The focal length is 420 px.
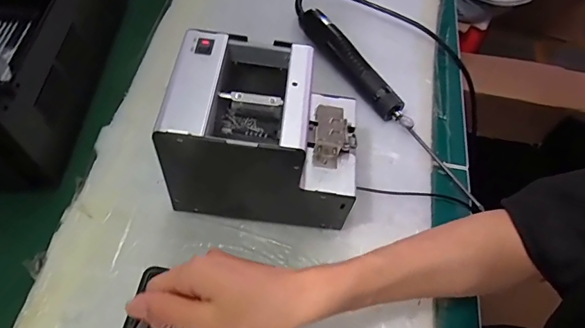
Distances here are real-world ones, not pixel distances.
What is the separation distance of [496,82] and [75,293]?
3.944 feet

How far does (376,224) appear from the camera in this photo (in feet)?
1.51

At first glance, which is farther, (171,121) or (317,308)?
(171,121)

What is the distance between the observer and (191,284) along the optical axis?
28.3 cm

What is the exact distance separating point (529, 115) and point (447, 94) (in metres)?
0.61

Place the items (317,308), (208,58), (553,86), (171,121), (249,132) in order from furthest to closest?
(553,86) > (249,132) > (208,58) > (171,121) > (317,308)

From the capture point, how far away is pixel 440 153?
52.4 centimetres

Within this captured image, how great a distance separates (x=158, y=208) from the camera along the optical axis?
446mm

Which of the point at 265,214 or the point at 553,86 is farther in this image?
the point at 553,86

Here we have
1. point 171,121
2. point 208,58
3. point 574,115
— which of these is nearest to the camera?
point 171,121

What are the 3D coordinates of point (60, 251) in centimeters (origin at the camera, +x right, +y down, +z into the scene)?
(-23.2, 8.8, 42.0)

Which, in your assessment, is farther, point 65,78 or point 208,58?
point 65,78

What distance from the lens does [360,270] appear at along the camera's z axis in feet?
1.01

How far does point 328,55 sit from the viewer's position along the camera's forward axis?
0.58m

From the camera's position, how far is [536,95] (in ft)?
4.05

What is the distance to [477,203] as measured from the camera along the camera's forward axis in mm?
466

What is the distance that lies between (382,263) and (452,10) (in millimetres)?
533

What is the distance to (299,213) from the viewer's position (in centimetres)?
43.3

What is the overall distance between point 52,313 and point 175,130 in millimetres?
218

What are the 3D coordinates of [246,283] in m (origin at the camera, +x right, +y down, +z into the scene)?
(-0.031, 0.080, 0.279)

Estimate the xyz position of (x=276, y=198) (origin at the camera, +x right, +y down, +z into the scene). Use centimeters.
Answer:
(-1.5, 3.3, 40.9)

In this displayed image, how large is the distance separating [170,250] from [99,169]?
0.450 feet

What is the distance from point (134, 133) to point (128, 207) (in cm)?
9.7
